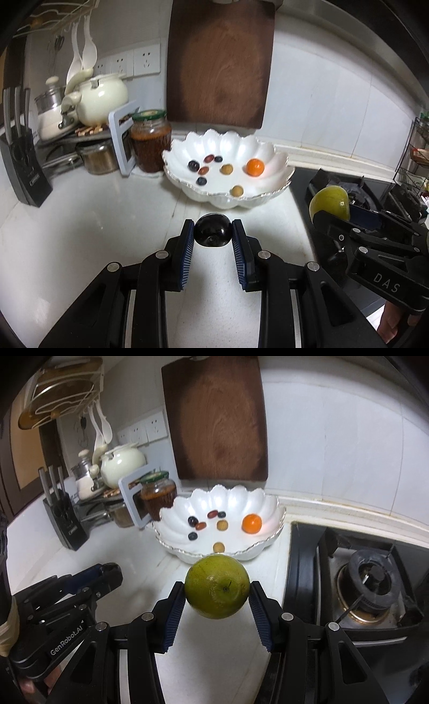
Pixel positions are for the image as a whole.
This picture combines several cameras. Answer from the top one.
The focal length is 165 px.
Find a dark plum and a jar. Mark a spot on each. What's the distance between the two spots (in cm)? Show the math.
Dark plum: at (212, 229), depth ≈ 11.2 cm
Jar: at (151, 140), depth ≈ 33.9 cm
Difference in the image plane ≈ 18.4 cm
Depth difference = 33.9 - 11.2 = 22.7 cm
Distance = sqrt(difference in the image plane^2 + depth difference^2) = sqrt(18.4^2 + 22.7^2) = 29.2 cm
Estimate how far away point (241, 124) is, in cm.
42.6
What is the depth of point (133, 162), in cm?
40.1
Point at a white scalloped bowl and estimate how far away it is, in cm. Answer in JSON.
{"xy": [188, 150], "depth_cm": 41.7}
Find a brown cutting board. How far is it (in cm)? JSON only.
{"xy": [220, 62], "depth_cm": 33.2}
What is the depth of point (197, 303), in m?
0.173
